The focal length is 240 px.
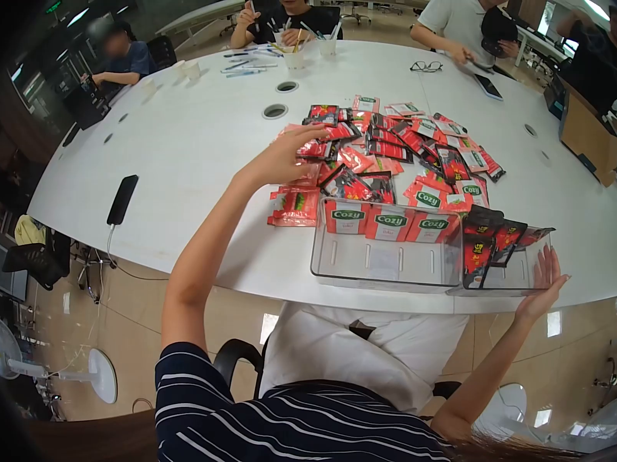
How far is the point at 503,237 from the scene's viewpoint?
0.29 meters

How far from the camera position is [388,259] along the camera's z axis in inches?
14.04

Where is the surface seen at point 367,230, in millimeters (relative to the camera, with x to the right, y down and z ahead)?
(90, -1, 356)

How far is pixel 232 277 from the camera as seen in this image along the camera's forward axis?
37.1cm

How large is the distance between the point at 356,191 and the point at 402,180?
101 mm

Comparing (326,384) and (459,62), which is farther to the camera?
(459,62)

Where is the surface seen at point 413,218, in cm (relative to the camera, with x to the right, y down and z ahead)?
(15.0, -1.8, 31.5)

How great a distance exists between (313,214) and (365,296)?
0.517ft

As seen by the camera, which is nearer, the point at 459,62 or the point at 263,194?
the point at 263,194

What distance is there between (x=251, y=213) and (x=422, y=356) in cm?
50.0

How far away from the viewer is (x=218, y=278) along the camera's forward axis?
37.4 cm

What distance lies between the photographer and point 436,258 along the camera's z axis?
13.64 inches

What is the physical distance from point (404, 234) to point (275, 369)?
0.40 metres

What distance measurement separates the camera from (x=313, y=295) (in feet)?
1.15

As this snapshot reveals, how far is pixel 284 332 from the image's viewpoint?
20.20 inches

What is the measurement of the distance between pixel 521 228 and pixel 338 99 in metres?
0.51

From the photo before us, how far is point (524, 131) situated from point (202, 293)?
107.1 centimetres

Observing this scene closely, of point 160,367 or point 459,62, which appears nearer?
point 160,367

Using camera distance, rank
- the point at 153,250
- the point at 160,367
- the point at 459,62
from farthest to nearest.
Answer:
the point at 459,62 > the point at 153,250 > the point at 160,367

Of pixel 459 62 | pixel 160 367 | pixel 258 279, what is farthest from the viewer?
pixel 459 62

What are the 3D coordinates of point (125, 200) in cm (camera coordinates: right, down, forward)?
(-48.5, -7.8, 48.1)

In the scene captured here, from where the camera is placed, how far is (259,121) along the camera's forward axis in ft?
1.73

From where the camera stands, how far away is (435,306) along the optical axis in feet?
1.05
